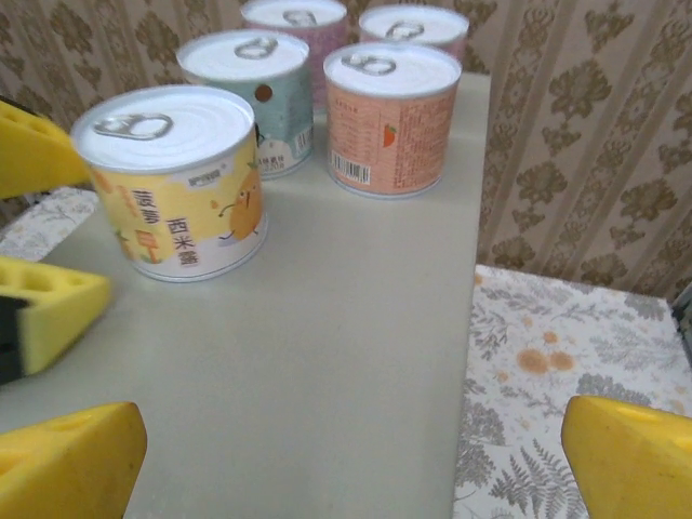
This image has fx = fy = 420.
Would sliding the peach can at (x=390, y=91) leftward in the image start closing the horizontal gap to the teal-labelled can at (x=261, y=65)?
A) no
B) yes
B
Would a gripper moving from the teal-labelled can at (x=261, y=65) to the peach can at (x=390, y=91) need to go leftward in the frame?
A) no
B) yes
A
